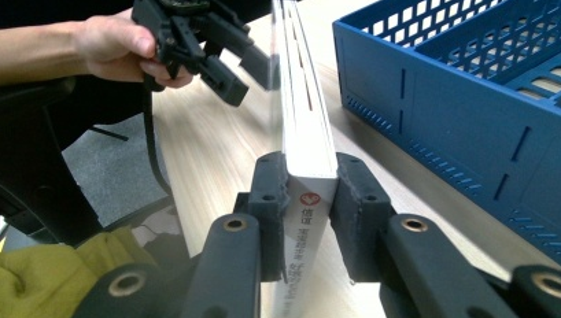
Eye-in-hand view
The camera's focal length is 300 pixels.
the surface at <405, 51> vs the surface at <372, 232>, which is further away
The surface at <405, 51>.

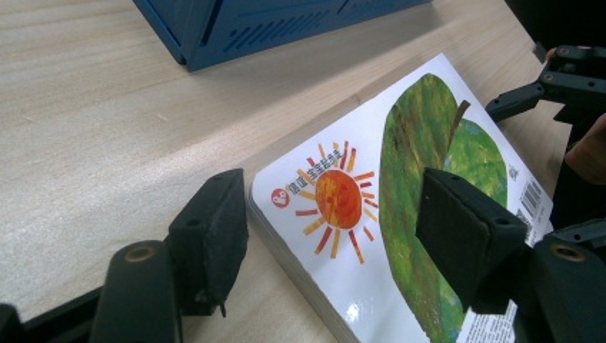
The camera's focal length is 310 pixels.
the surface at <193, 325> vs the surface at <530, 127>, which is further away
The surface at <530, 127>.

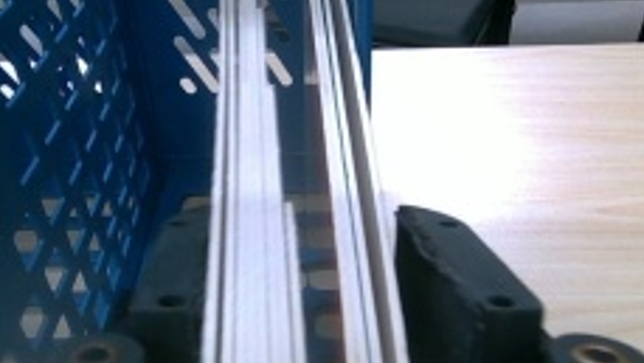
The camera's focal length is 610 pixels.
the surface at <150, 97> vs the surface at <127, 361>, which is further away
The surface at <150, 97>.

